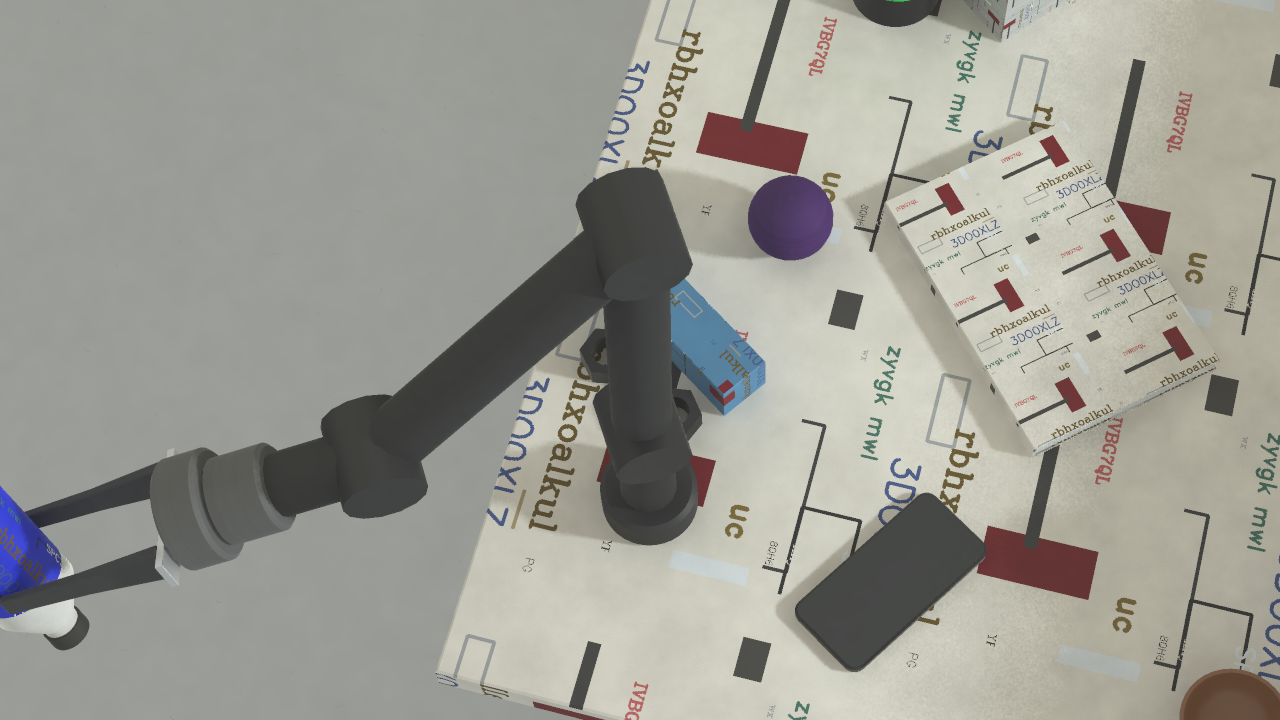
The z-distance from the camera to the spot at pixel (679, 70) is 2.13 m.
In terms of distance to the camera, between the spot at pixel (1069, 232) and the spot at pixel (623, 61) the larger belongs to the spot at pixel (623, 61).
Relative to the camera, the phone @ (890, 582) sits at a depth of 1.92 m.
The book @ (1049, 288) sits 2.01 m from the camera.
In this image, the depth of the ball @ (790, 217) is roughly 1.99 m.
The spot at pixel (745, 493) appears at a camera distance of 1.96 m.
